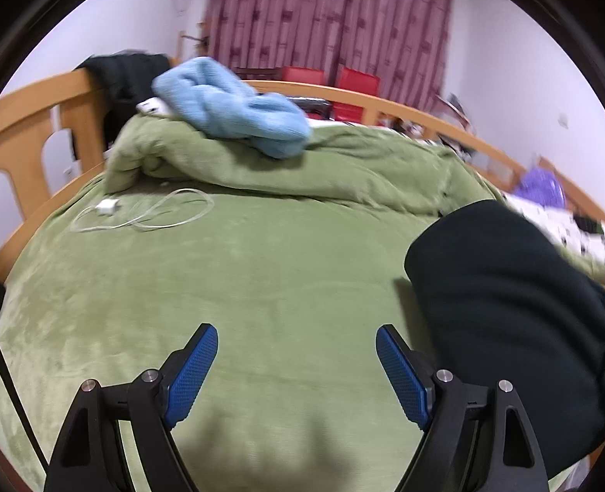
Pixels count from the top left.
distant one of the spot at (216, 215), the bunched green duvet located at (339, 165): the bunched green duvet located at (339, 165)
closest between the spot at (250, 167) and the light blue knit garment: the light blue knit garment
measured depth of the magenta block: magenta block not visible
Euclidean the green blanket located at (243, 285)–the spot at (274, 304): 5.2cm
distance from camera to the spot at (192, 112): 46.1cm
